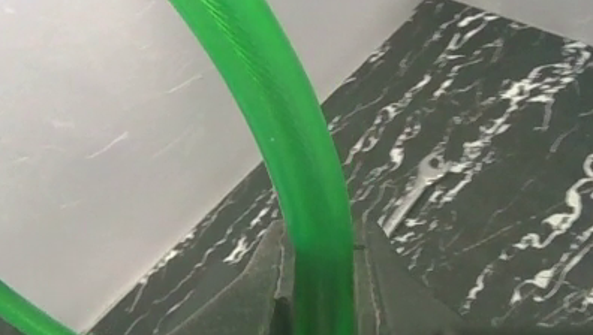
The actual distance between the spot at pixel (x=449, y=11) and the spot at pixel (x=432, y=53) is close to 7.8 cm.
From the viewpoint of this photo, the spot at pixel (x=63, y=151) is 81.5 cm away.
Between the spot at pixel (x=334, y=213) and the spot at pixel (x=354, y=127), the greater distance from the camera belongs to the spot at pixel (x=354, y=127).
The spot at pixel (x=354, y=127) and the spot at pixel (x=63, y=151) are 36.1 cm apart.
